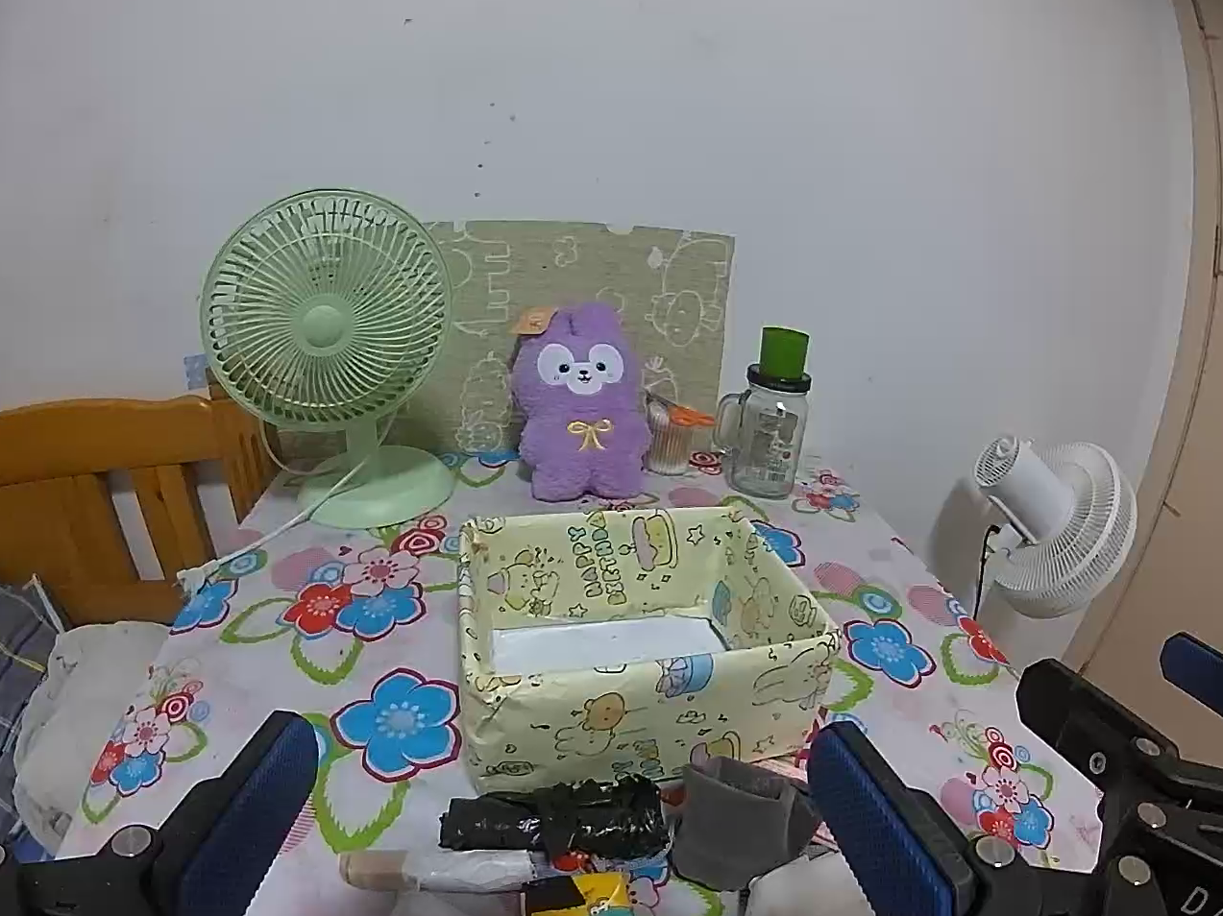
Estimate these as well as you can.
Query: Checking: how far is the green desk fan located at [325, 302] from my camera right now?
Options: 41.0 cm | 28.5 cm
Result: 41.0 cm
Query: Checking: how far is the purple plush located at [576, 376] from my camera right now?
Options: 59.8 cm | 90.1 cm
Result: 59.8 cm
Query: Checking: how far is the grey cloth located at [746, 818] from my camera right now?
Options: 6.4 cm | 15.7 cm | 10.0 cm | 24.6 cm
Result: 24.6 cm
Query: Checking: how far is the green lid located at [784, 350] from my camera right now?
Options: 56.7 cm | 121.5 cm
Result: 56.7 cm
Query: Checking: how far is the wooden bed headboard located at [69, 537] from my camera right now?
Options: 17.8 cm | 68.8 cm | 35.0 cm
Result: 68.8 cm
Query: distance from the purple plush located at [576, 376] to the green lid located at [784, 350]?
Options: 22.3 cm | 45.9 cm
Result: 22.3 cm
